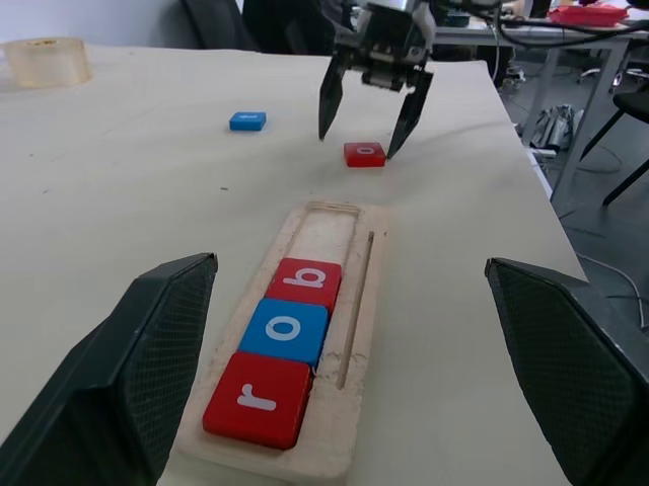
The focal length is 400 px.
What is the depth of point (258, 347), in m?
0.146
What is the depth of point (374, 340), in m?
0.164
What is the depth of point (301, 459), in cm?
11.7
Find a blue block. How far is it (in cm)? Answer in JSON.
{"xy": [285, 329], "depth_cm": 15.4}
